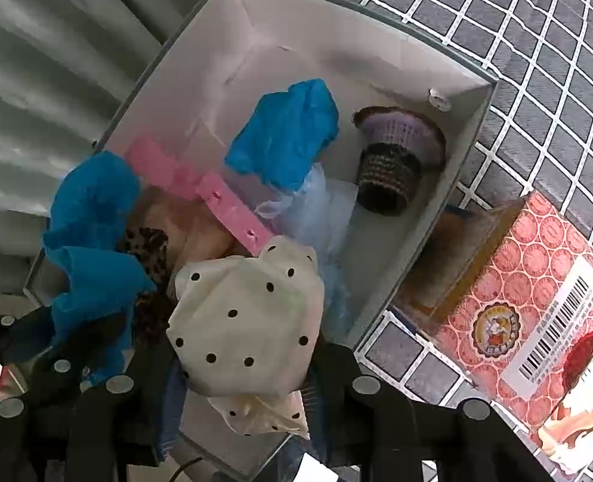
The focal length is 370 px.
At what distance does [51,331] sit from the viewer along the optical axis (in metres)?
0.138

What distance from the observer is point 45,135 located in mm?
695

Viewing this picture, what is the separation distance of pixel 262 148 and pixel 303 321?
0.171 metres

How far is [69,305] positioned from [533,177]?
1.120 feet

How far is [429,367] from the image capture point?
0.893ft

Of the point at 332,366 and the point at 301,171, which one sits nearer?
the point at 332,366

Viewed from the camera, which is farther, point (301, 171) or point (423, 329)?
point (301, 171)

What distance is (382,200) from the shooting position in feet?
0.854

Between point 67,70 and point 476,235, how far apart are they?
2.818 ft

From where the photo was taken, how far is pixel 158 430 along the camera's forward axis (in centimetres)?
6.7

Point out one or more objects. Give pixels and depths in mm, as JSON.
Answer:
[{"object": "white black-dotted cloth", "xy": [250, 320], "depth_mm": 91}, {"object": "pink strap", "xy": [193, 185], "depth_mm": 255}, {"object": "red patterned carton", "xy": [533, 290], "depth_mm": 128}, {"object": "white storage box", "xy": [465, 64], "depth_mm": 189}, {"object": "knitted purple-and-black hat", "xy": [395, 153], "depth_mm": 234}]

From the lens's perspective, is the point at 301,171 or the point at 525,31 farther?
the point at 525,31

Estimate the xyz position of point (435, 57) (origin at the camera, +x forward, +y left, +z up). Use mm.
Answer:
(202, -92, 113)

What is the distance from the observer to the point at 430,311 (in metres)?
0.160

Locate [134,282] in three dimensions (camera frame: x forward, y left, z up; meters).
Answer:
(0.156, 0.074, -0.020)

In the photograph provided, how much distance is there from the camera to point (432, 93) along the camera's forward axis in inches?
9.51

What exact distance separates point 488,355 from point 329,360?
80mm

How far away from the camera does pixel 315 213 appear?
0.247 meters
